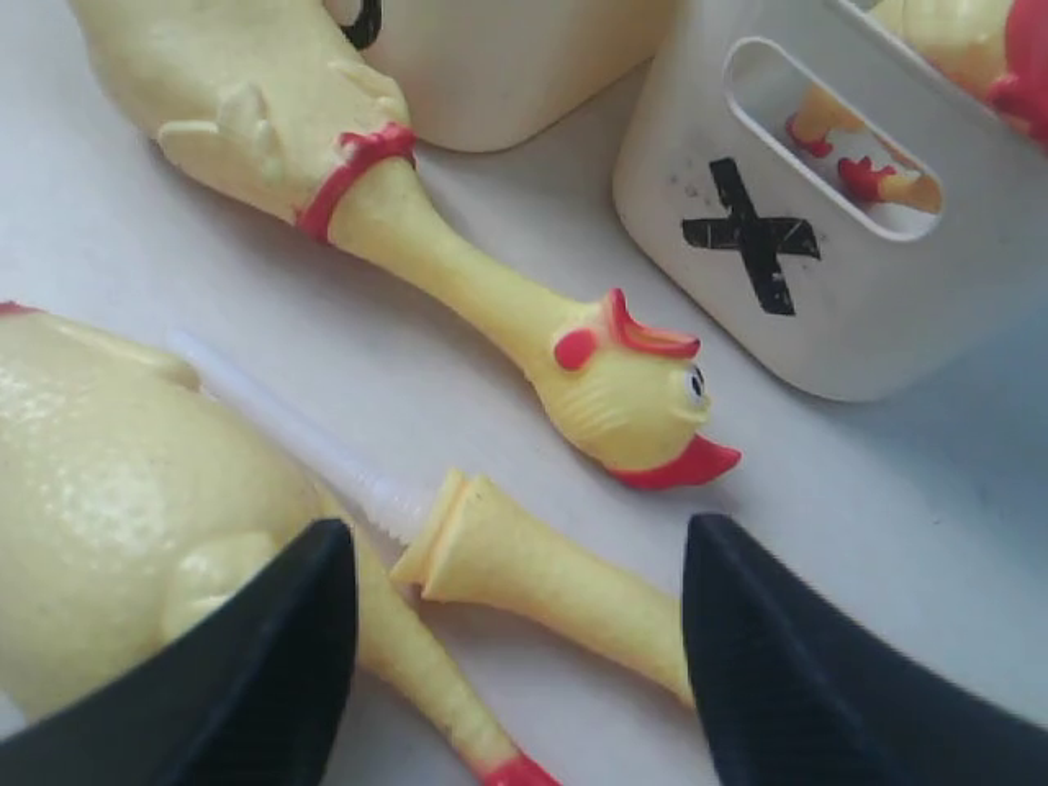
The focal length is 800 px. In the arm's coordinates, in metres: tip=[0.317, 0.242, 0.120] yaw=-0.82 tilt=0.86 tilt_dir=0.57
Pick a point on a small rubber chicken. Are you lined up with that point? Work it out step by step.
Small rubber chicken: pixel (549, 577)
Going straight down, the gripper lands at: (420, 670)
Error right in the picture ≈ 0.034 m
Error up in the picture ≈ 0.025 m
Picture right, in the arm's axes = (cos(yaw), sin(yaw)) = (cos(-0.82), sin(-0.82)) = (0.682, -0.731)
Picture up, in the arm's axes = (-sin(yaw), cos(yaw)) = (0.731, 0.682)
Move = error right * picture right + error up * picture up = 0.034 * (0.682, -0.731) + 0.025 * (0.731, 0.682) = (0.041, -0.008) m
New position = tip + move = (0.317, 0.242) + (0.041, -0.008) = (0.358, 0.234) m
Distance to move = sqrt(0.041^2 + (-0.008)^2) = 0.042 m
Lined up (within 0.02 m)? 0.042 >= 0.02, so no
